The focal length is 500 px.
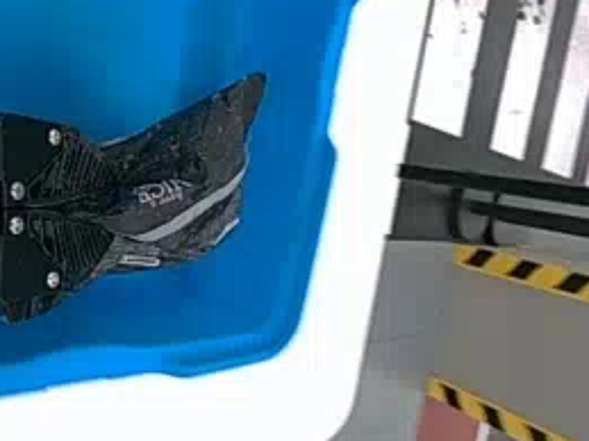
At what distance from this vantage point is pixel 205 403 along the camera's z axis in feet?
1.150

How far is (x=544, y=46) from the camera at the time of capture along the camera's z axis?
2.606 meters

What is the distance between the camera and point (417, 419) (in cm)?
234.6

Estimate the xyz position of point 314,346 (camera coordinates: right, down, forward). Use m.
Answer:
(0.016, 0.106, 0.422)

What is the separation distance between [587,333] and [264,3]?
2.071 m

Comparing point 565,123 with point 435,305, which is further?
point 565,123

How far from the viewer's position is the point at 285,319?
27.2 cm

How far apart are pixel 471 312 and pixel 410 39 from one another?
2022 millimetres

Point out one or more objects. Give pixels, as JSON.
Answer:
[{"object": "black packet", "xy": [189, 185]}]

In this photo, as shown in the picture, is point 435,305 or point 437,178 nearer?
point 437,178

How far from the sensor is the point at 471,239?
235.2 cm

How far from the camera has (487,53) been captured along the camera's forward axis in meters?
2.170

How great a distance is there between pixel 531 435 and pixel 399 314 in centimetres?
70.8

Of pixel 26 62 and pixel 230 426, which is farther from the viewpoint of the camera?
pixel 230 426

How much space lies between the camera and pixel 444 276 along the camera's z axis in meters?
2.269

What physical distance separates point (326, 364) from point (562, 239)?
3.526m

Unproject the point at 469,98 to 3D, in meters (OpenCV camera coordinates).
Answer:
(0.744, -0.521, 2.129)

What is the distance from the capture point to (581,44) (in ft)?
9.784
